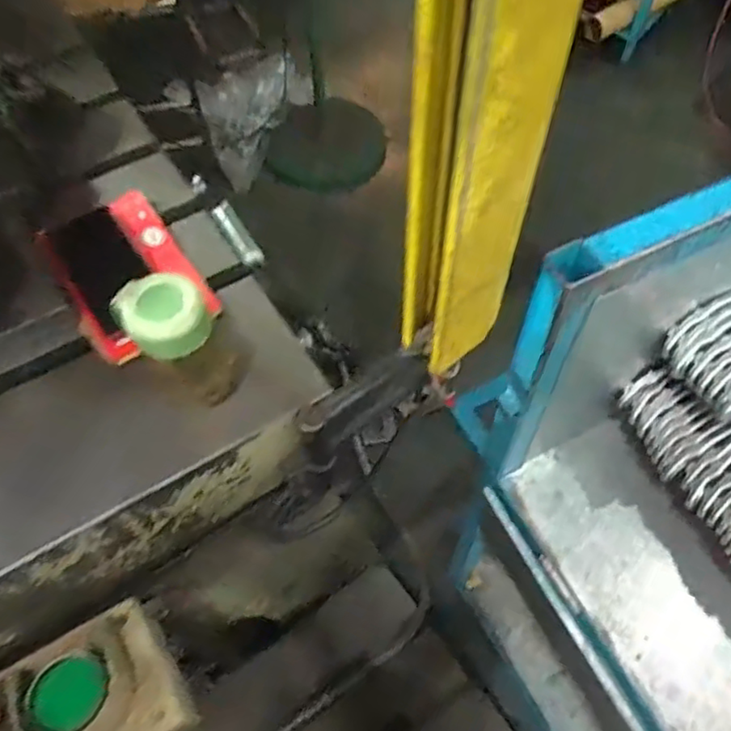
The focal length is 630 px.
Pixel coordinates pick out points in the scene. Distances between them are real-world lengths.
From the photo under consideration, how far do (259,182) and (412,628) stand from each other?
153.8cm

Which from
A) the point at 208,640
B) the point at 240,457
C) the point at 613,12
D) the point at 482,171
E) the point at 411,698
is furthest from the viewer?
the point at 613,12

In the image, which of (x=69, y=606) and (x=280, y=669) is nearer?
(x=69, y=606)

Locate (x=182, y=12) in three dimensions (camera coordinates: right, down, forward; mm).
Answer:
(-618, -1202, 2356)

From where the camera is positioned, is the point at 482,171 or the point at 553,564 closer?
the point at 482,171

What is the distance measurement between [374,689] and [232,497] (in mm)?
839

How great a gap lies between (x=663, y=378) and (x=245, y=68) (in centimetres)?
187.5

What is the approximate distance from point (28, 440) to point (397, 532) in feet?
3.533

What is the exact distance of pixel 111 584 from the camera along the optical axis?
0.682 meters

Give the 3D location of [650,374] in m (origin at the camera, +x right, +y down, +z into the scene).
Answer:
(0.371, 0.012, 0.797)

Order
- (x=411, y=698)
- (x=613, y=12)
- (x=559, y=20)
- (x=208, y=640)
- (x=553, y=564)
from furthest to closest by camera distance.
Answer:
(x=613, y=12)
(x=411, y=698)
(x=208, y=640)
(x=553, y=564)
(x=559, y=20)

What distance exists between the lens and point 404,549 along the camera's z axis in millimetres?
1621

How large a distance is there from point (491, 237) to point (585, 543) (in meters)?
0.525

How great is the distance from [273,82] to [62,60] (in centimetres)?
152.2

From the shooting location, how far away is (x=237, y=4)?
8.209 ft

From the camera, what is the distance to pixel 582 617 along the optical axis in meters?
0.741

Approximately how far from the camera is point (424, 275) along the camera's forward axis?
486 millimetres

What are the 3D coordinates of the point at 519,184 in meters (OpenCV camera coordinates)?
(0.100, -0.115, 0.411)

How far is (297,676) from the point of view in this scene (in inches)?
50.82

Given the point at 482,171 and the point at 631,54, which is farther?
the point at 631,54

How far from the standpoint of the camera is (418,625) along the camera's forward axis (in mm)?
1321

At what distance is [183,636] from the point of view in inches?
41.65

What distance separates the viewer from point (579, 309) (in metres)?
0.559
